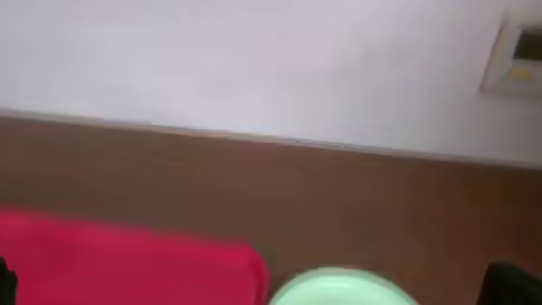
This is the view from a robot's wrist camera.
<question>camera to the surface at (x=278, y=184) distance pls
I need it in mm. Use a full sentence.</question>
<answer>The distance between the lens and the surface at (x=278, y=184) is 771 millimeters.</answer>
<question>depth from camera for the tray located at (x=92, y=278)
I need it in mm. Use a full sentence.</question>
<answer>From the lens, the tray located at (x=92, y=278) is about 583 millimeters away.</answer>
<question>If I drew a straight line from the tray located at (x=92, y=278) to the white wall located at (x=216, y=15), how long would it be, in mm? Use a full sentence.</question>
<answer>The straight-line distance between the tray located at (x=92, y=278) and the white wall located at (x=216, y=15) is 416 millimeters.</answer>
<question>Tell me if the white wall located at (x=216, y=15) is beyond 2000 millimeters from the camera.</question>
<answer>No.</answer>
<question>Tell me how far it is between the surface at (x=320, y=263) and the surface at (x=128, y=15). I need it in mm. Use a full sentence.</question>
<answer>The estimated distance from the surface at (x=128, y=15) to the surface at (x=320, y=263) is 470 millimeters.</answer>
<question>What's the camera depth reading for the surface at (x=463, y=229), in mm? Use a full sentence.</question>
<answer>The camera is separated from the surface at (x=463, y=229) by 730 millimeters.</answer>
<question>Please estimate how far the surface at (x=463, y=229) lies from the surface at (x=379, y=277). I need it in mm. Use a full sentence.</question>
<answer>Measured in 3D, the distance from the surface at (x=463, y=229) to the surface at (x=379, y=277) is 174 millimeters.</answer>
